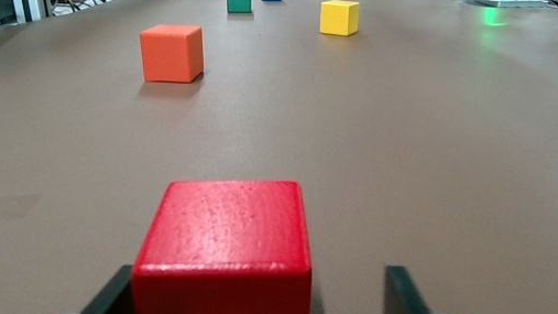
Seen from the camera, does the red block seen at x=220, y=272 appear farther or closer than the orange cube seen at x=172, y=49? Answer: closer
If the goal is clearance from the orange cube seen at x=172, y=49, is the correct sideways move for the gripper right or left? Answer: right
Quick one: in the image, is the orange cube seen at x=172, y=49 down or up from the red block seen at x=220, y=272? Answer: up
